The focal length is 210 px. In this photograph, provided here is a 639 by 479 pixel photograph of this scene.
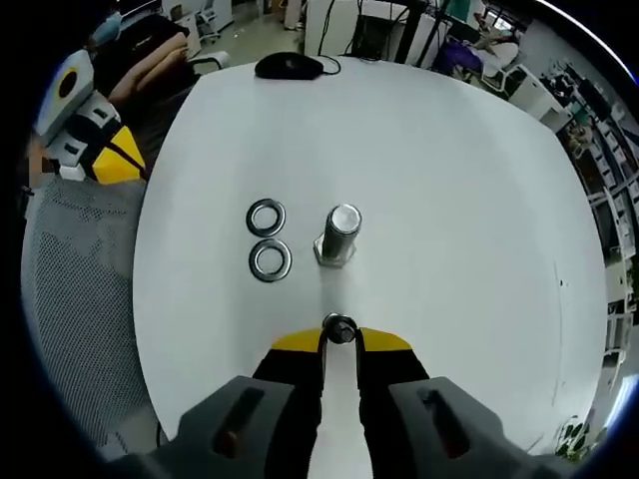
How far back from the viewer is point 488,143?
0.850 feet

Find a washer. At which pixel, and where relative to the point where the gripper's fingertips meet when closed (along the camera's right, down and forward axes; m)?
[339, 328], offset (-0.007, 0.002, -0.005)

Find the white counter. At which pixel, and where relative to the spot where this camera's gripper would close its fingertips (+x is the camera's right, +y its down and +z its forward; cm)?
(449, 180), offset (12.6, -12.3, 8.8)

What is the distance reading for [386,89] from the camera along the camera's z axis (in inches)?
10.51

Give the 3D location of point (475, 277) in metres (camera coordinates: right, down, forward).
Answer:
(0.147, 0.042, 0.179)

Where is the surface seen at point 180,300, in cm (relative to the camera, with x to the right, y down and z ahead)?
(-13.7, 5.7, 14.5)

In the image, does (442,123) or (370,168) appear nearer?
(370,168)

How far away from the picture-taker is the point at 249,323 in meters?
0.148

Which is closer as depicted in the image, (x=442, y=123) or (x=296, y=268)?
(x=296, y=268)

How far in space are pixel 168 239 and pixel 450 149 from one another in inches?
13.84

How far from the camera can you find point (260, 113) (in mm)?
222

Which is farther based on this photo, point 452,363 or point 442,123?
point 442,123

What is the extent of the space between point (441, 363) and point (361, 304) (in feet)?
0.326

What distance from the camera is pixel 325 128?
220 mm

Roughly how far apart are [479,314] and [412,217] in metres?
0.126

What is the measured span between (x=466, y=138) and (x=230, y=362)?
1.326ft

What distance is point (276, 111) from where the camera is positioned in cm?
22.5

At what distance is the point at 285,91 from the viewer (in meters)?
0.242

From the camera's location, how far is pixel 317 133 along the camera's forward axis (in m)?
0.216
